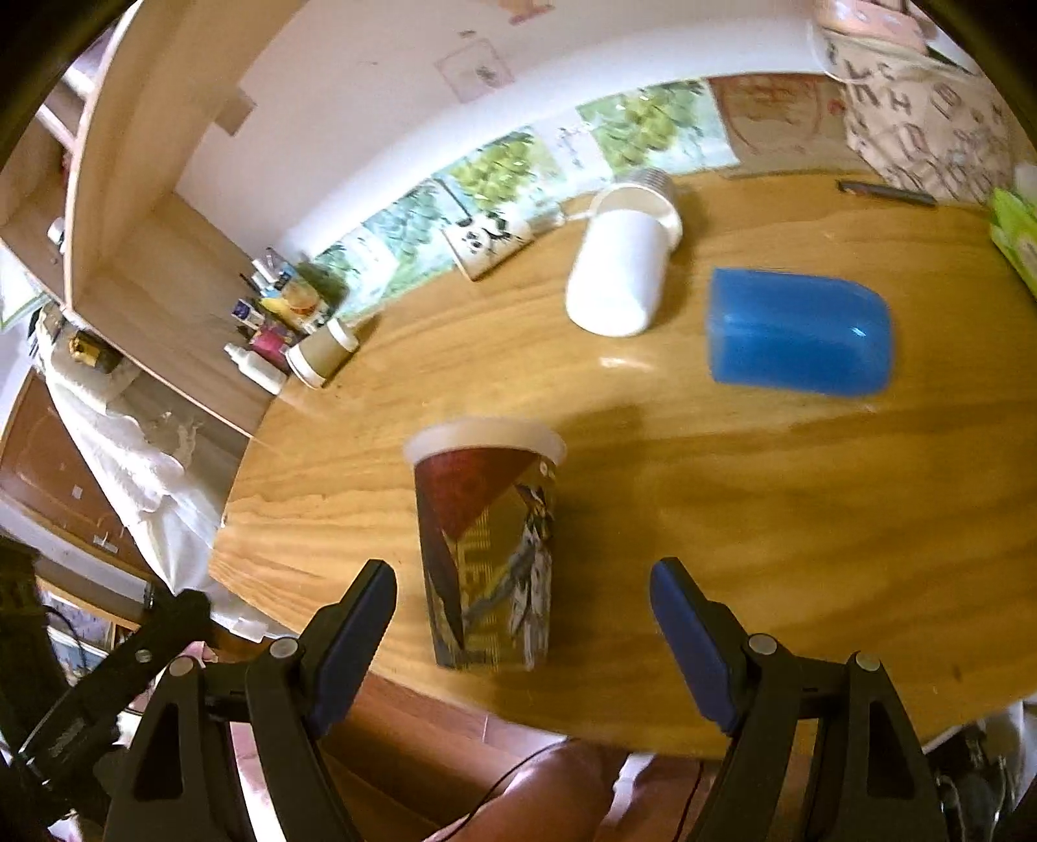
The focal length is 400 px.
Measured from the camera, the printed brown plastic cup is 174 millimeters away.
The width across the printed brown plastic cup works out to 58 millimeters.
